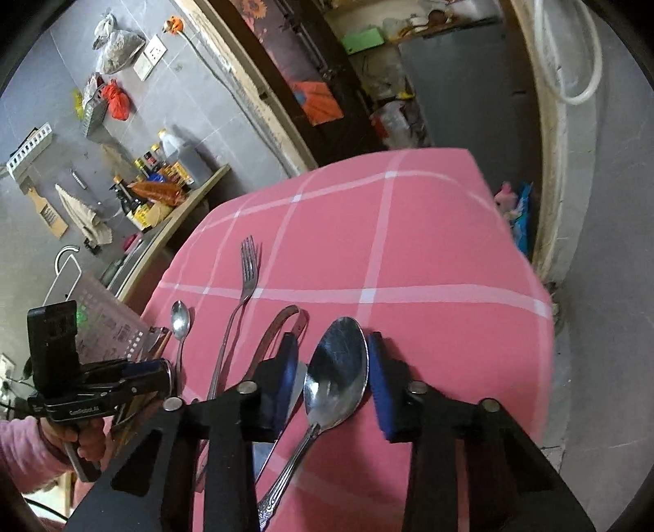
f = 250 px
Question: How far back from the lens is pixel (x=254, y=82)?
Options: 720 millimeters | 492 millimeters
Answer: 492 millimeters

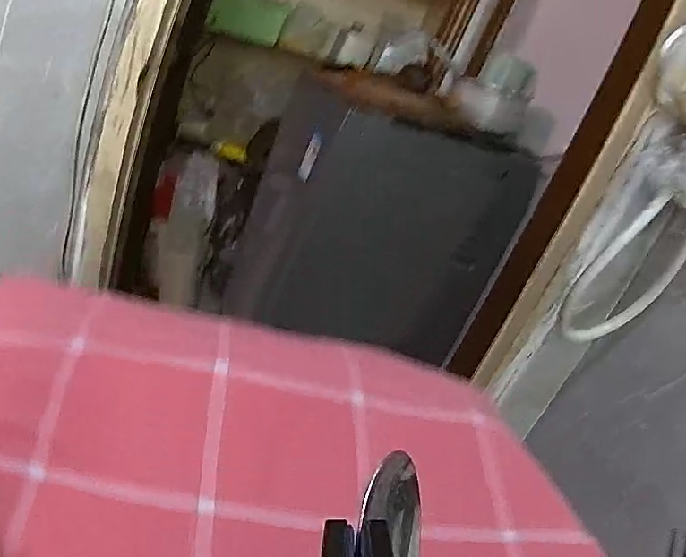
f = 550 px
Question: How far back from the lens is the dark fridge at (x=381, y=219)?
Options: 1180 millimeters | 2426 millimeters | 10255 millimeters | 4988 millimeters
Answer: 1180 millimeters

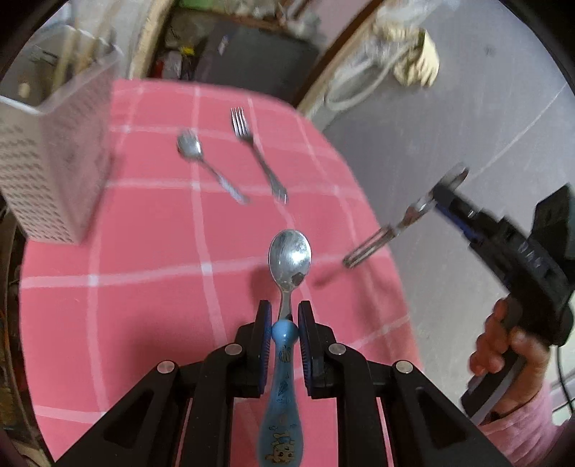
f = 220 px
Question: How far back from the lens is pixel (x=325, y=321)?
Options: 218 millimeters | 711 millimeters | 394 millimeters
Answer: 218 millimeters

